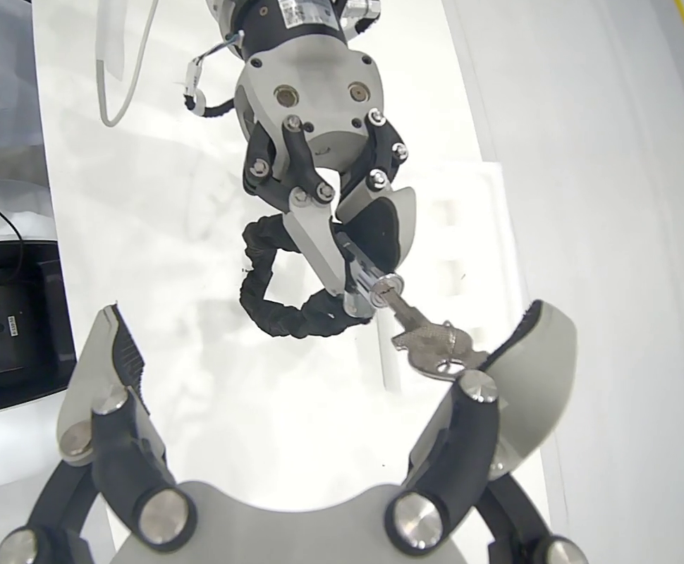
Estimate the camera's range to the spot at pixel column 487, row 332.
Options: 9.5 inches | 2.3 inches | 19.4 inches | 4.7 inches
19.4 inches
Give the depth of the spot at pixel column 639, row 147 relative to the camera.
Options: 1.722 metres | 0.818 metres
1.722 metres
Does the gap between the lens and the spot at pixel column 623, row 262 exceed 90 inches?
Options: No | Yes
No
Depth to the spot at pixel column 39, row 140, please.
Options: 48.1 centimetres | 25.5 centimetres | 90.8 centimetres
48.1 centimetres
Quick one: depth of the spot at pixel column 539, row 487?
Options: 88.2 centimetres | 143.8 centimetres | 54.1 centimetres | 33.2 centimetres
54.1 centimetres
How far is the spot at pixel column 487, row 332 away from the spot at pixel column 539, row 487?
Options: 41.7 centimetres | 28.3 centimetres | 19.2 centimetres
28.3 centimetres
